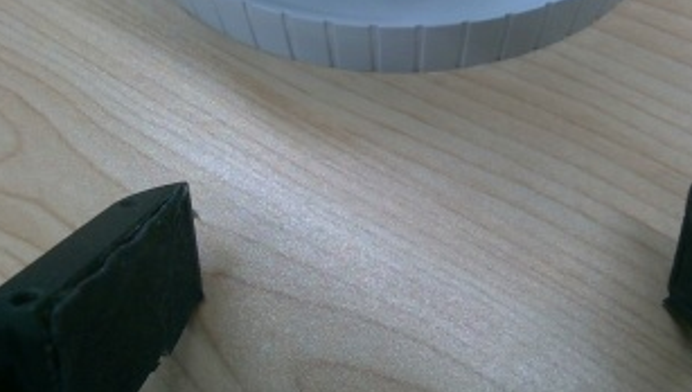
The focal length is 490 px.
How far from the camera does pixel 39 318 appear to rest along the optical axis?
0.177ft

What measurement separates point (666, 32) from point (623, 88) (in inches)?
0.91

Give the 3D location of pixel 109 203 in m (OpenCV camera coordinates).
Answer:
(-0.050, 0.002, 0.110)

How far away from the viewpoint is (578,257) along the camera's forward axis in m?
0.095

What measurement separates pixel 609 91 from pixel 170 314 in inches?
4.09

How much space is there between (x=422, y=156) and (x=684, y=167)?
5.8cm

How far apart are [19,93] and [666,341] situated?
0.499 ft

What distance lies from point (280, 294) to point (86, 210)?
0.047 m

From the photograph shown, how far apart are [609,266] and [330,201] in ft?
0.191

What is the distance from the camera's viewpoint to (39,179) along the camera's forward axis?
0.372 feet

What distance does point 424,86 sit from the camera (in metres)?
0.115

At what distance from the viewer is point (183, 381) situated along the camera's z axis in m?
0.093

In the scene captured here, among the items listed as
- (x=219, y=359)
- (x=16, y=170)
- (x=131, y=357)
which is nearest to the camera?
(x=131, y=357)

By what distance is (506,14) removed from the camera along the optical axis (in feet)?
0.341

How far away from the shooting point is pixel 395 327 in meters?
0.093

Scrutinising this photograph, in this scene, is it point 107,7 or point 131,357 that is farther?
point 107,7

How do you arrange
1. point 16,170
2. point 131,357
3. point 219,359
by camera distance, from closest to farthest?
point 131,357
point 219,359
point 16,170

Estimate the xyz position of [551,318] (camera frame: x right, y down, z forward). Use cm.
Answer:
(3.9, 2.3, 9.1)

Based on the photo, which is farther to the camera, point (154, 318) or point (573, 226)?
point (573, 226)

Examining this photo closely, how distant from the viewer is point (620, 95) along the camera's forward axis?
0.109 meters

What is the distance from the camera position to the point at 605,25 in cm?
11.8

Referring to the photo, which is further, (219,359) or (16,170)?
(16,170)

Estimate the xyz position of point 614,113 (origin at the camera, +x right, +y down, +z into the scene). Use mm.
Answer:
(62, -19, 107)
